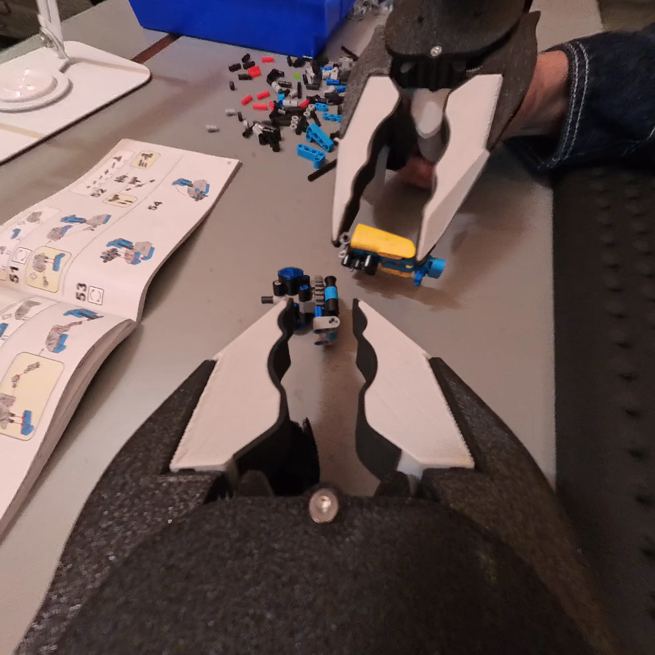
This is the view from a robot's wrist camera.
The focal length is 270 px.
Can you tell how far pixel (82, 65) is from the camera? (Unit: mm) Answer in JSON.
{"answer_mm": 336}

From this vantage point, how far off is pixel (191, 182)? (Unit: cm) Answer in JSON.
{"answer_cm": 25.2}

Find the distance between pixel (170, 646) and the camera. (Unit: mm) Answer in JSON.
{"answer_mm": 37}

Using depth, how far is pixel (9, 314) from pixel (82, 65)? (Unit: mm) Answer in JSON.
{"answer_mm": 368}

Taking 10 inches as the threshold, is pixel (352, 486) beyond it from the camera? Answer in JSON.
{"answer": false}

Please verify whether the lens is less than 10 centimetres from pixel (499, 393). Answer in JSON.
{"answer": false}

